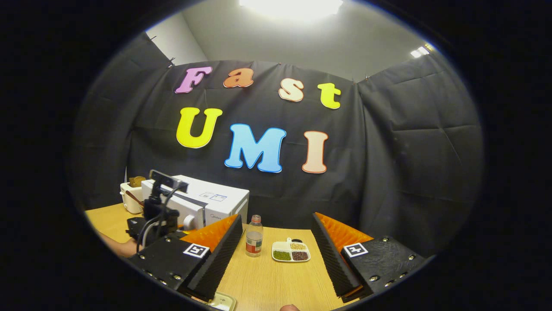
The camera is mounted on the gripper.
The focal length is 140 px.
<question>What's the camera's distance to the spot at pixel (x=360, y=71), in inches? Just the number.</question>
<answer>40.0</answer>
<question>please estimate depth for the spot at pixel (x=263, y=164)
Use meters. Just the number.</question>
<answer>0.823</answer>
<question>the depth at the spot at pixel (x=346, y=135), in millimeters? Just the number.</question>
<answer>889</answer>
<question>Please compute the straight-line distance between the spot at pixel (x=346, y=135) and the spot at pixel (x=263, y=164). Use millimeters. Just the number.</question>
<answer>618</answer>
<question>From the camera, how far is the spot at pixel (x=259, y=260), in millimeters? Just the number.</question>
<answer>382</answer>
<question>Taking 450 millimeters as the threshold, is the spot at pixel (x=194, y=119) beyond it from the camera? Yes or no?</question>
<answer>Yes</answer>
